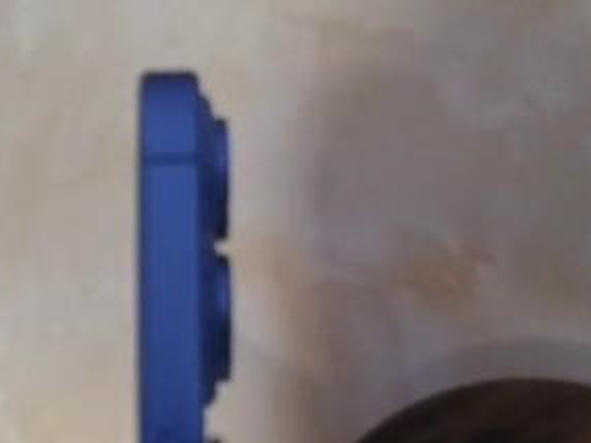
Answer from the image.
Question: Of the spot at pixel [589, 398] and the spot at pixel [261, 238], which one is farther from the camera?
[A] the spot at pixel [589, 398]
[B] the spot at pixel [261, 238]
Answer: B

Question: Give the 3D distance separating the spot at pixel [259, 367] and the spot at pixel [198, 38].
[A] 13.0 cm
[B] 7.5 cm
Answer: B

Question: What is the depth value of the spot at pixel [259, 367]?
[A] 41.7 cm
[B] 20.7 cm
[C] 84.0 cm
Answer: B

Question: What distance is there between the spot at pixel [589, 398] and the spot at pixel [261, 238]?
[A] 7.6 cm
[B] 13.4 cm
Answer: A

